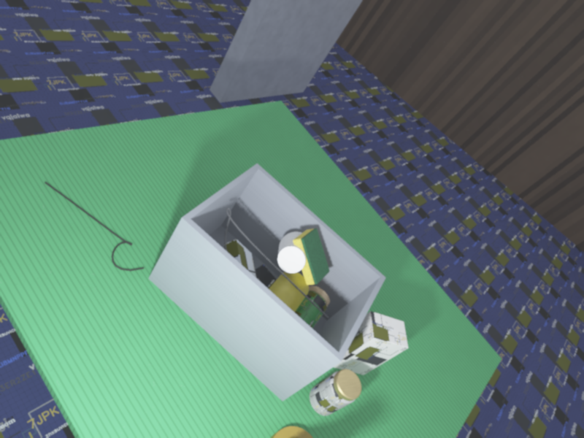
What's the depth of the sponge at <312, 255> in this frame? No need to be exact.
=> Roughly 93 cm from the viewpoint.
What's the depth of the box at <374, 343> in this frame? No need to be exact.
=> Roughly 95 cm from the viewpoint.
What's the depth of the jar at <335, 392> in this frame? No need to be exact.
=> Roughly 89 cm from the viewpoint.
What's the depth of the surface at <248, 279> in this frame? No need to be exact.
=> Roughly 80 cm from the viewpoint.
What's the depth of the surface at <14, 22> in this frame? No need to be exact.
=> Roughly 222 cm from the viewpoint.
What's the depth of the surface at <318, 328> in this frame? No need to be exact.
=> Roughly 108 cm from the viewpoint.
